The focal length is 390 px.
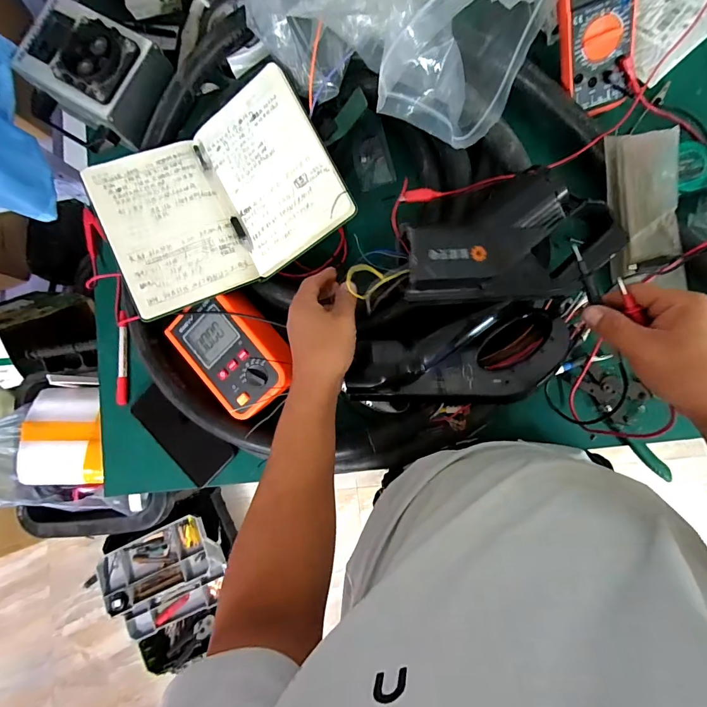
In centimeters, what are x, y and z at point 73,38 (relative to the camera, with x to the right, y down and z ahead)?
(-35.7, -40.2, 49.5)

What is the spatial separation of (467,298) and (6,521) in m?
1.567

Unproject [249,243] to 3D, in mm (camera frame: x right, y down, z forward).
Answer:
(-128, -136, 478)

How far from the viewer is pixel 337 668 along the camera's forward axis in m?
0.196

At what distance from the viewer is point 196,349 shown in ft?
1.621

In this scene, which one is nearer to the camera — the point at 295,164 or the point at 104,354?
the point at 295,164

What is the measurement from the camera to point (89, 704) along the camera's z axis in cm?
138.7

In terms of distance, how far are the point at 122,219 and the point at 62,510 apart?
2.625 feet

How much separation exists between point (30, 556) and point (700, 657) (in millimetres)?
2078

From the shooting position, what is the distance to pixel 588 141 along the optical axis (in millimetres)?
487

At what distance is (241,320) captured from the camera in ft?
1.541

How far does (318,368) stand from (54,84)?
537mm

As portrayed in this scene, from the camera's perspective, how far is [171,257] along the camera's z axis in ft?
1.514

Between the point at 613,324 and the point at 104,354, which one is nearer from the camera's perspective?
the point at 613,324

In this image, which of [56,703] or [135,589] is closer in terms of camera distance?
[135,589]

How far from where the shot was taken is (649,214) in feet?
1.515

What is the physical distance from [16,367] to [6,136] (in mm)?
649

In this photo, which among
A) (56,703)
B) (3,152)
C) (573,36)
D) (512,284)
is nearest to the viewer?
(512,284)

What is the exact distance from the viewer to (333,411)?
0.362m

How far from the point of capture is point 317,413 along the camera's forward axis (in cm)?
33.8

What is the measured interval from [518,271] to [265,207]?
30.3 centimetres

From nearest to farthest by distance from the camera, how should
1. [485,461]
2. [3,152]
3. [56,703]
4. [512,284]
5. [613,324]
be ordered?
[613,324], [485,461], [512,284], [3,152], [56,703]

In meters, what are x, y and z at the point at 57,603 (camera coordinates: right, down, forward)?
(-1.059, 0.894, 1.389)
